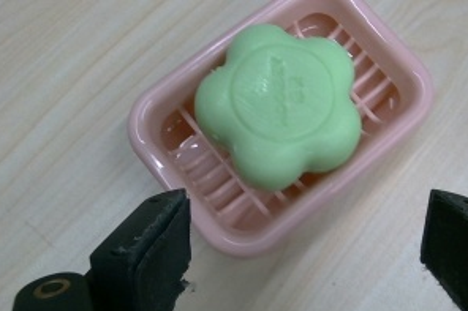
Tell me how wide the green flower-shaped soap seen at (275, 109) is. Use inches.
2.4 inches
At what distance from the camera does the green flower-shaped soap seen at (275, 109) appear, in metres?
0.127 metres
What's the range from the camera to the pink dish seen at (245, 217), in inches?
6.1 inches
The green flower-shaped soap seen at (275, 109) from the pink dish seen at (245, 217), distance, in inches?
2.1 inches
